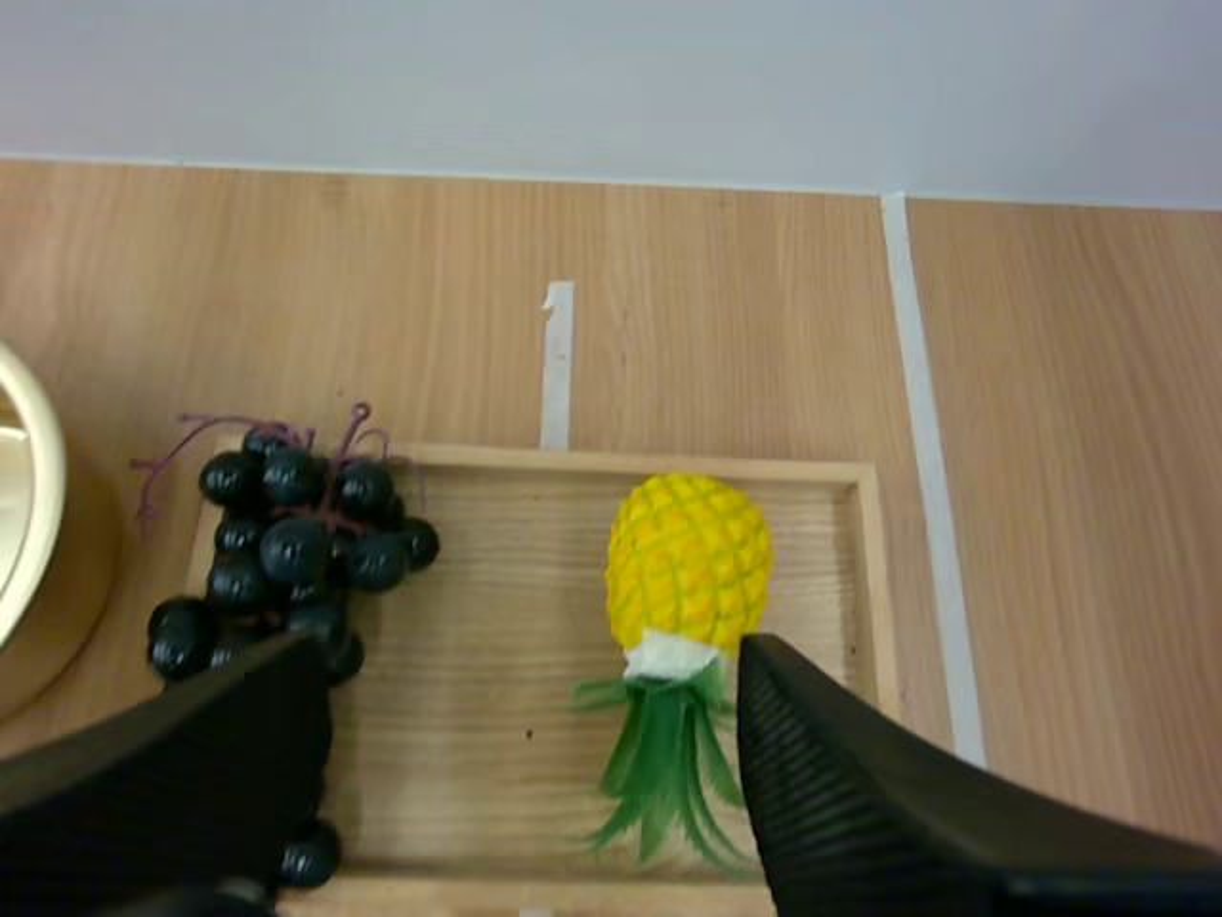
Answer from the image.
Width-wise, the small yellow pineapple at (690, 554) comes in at 5cm.
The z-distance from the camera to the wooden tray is 27cm.
